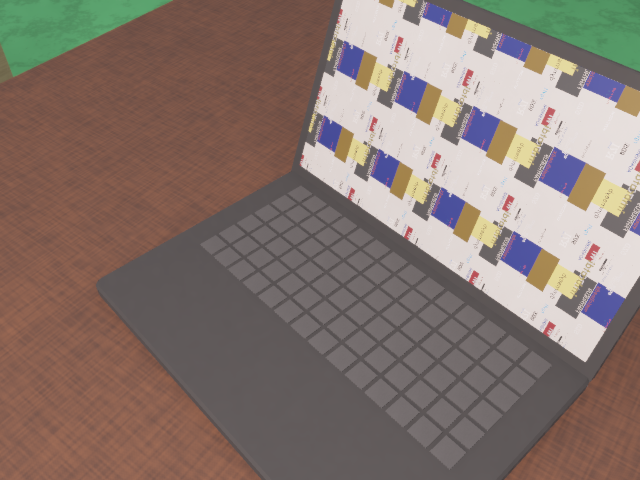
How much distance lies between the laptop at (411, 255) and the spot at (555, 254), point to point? It's about 121 mm.
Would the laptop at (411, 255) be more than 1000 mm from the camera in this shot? no
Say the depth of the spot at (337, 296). Approximately 484 mm.
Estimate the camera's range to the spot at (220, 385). About 429 mm.
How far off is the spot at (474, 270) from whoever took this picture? 478 mm or so.
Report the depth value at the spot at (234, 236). The camera is 530 mm from the spot at (234, 236).
